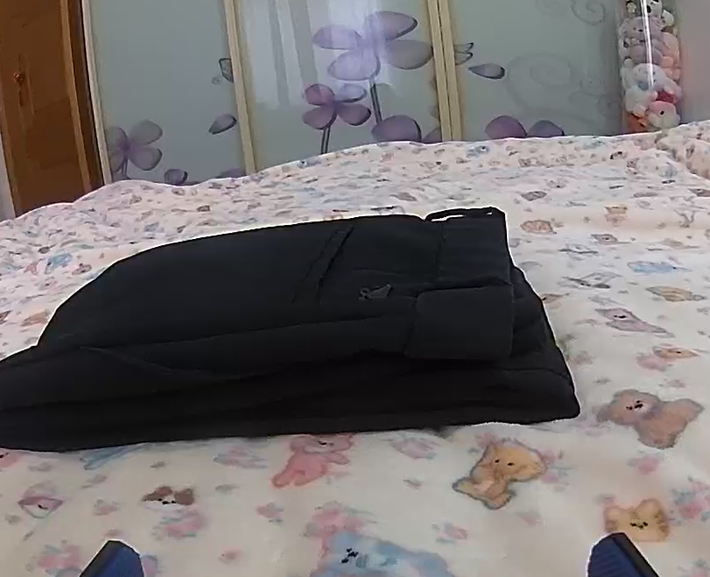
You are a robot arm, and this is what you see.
Judging from the image, how far is pixel [94, 81] from pixel [219, 123]? Answer in meters. 0.67 m
If I'm looking through this camera, how far away is pixel [270, 533]? Answer in meters. 0.16 m
Estimate the distance from the camera to pixel [232, 129]. Answer in meters. 2.25 m
Tell me whether pixel [94, 81] is closer to the camera than pixel [39, 303]. nope
is pixel [219, 123] more distant from the lens than pixel [668, 102] yep
So how far away from us is pixel [407, 552] in this picture? Answer in meters. 0.15 m
What's the straight distance from pixel [407, 552] over to pixel [270, 533]? Answer in meters. 0.05 m
